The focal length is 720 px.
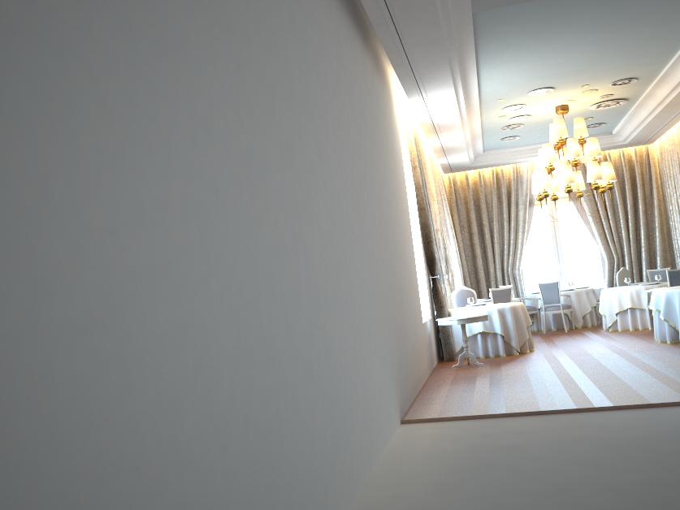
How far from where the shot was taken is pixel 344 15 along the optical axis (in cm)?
710

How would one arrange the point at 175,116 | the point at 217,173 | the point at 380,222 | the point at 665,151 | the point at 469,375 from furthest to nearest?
the point at 665,151
the point at 469,375
the point at 380,222
the point at 217,173
the point at 175,116

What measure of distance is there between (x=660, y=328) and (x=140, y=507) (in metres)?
11.2

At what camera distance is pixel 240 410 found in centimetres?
301

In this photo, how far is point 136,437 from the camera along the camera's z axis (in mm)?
2151

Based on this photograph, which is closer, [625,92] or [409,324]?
[409,324]

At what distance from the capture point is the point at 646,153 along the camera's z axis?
1761 cm

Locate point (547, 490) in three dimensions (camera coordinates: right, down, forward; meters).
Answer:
(1.31, 1.49, 4.65)

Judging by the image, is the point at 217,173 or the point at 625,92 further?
the point at 625,92

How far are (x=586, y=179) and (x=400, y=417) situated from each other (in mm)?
12149

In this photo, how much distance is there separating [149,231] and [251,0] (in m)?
2.03

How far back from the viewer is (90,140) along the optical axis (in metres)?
2.08

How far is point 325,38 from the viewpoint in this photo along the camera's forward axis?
233 inches

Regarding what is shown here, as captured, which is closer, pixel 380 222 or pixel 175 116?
pixel 175 116

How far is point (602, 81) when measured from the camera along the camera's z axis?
11959 mm

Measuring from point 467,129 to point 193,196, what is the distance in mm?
11338

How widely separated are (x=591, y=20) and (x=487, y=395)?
4.72m

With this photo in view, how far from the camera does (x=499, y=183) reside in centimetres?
1831

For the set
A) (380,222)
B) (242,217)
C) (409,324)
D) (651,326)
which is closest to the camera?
(242,217)

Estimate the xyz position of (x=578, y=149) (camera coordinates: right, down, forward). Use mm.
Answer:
(4147, -1832, 12650)

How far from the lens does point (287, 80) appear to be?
4478mm

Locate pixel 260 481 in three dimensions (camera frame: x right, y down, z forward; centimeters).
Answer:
(-35, 99, 315)

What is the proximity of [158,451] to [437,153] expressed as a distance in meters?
13.6
